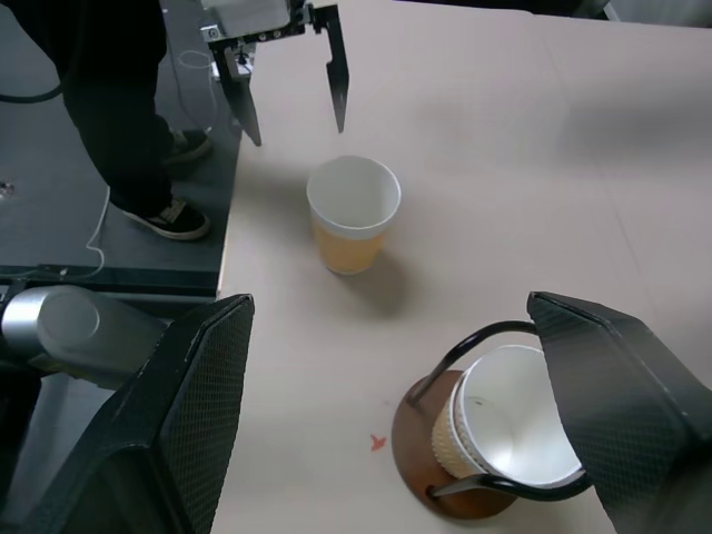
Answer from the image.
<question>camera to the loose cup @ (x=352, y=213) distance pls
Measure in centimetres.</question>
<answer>38.7</answer>
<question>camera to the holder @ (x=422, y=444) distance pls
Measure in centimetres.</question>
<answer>31.4</answer>
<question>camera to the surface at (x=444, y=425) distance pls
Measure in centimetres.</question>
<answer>26.9</answer>
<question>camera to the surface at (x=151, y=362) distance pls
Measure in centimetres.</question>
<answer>7.0</answer>
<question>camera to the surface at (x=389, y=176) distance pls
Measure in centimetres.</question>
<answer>33.5</answer>
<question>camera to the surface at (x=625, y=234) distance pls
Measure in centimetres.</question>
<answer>43.1</answer>
